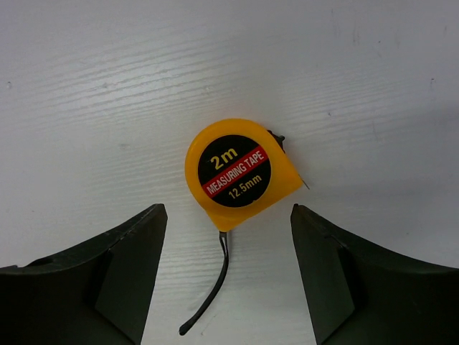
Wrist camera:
1. Along the approach direction, how far is the yellow tape measure near 240,167 past the fingertips? I need it in centimeters. No need to be exact.
About 2 cm.
